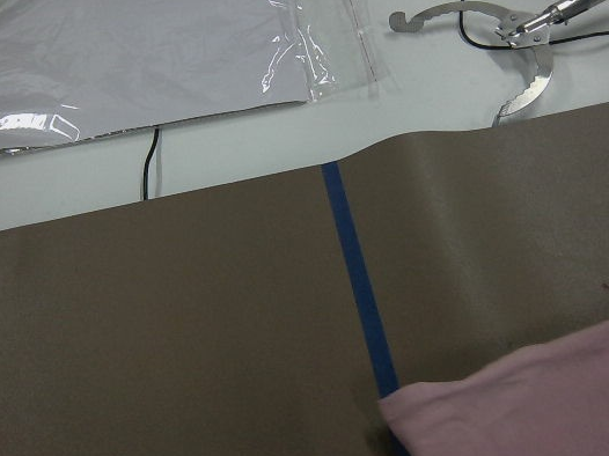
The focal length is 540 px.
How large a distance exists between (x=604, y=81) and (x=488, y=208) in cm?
27.4

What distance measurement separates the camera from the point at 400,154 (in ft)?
1.075

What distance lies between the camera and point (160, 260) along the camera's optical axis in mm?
310

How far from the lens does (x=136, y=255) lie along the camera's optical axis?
314 mm

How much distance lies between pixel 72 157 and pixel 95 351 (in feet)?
0.894

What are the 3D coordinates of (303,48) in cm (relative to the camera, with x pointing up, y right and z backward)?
(18.2, -0.1, -54.4)

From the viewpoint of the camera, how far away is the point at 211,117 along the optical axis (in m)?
0.509

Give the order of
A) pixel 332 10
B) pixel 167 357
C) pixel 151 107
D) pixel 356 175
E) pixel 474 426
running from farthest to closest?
pixel 332 10
pixel 151 107
pixel 356 175
pixel 167 357
pixel 474 426

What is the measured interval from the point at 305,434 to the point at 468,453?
7.4 centimetres

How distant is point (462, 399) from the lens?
0.825 ft

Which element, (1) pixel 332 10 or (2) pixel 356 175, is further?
(1) pixel 332 10

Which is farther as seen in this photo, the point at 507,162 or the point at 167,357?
the point at 507,162

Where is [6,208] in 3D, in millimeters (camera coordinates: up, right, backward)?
(17, -262, -478)

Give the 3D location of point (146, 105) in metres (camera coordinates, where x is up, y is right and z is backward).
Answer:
(0.118, -0.153, -0.522)

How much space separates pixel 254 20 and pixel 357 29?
0.110 meters

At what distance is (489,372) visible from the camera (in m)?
0.257

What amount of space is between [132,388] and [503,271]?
0.657ft

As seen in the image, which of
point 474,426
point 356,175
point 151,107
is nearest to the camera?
point 474,426

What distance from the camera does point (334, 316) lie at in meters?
0.281

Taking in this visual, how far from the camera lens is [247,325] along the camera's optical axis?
28.4cm

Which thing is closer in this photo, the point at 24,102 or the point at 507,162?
the point at 507,162

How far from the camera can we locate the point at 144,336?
28.7 centimetres

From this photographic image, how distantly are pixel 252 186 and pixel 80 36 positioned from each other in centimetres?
37.8
